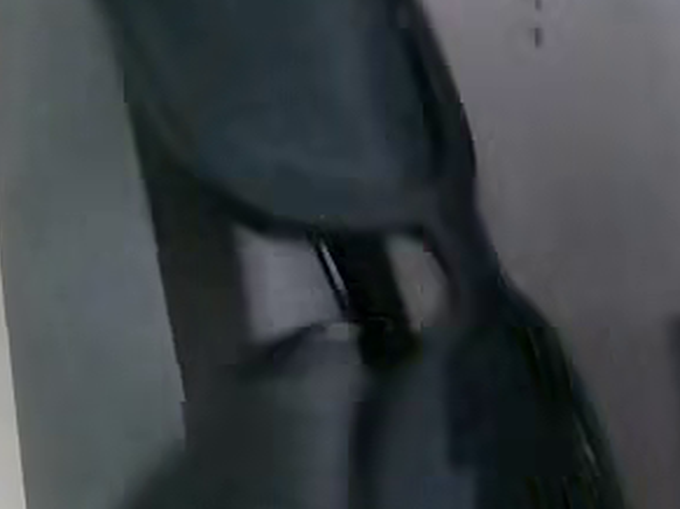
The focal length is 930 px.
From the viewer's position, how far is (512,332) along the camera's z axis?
117mm

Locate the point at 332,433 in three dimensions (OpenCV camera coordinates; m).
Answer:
(0.000, 0.015, 0.079)

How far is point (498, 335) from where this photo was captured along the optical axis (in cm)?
11.6

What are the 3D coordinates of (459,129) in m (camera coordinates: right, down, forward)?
(0.017, -0.017, 0.128)

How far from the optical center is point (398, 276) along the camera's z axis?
0.377ft

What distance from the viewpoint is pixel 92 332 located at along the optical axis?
95 mm

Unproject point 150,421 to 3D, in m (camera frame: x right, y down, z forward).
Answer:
(-0.017, 0.016, 0.087)

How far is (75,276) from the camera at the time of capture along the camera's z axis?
0.098 metres

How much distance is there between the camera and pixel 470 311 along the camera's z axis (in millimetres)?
116

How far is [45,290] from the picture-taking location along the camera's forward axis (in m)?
0.101

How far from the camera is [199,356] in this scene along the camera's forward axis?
9.1cm

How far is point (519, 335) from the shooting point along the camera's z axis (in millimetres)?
118
